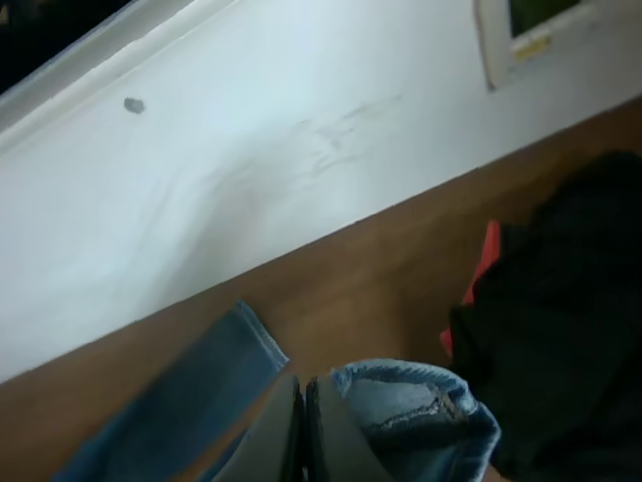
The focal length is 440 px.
Q1. What's the distance to the point at (x=131, y=125) from the camera position? Answer in cm.
A1. About 44.2 cm.

Q2. Checking: how far is the white wall located at (x=214, y=159) from my camera right now? Answer in cm.
A2. Approximately 50.3 cm.

Q3. For the point at (x=31, y=81) and the point at (x=59, y=300), which is farther from the camera?
A3. Probably the point at (x=59, y=300).

Q4. How far off is the point at (x=285, y=297) from whoever took this picture? Answer in cm.
A4. The depth is 64.9 cm.

Q5. Estimate how far from the lens the point at (x=301, y=173) is. Answer in cm.
A5. 55.3 cm or so.

Q6. What distance separates the point at (x=44, y=147) from the camera? Answer in cm.
A6. Its depth is about 44.1 cm.

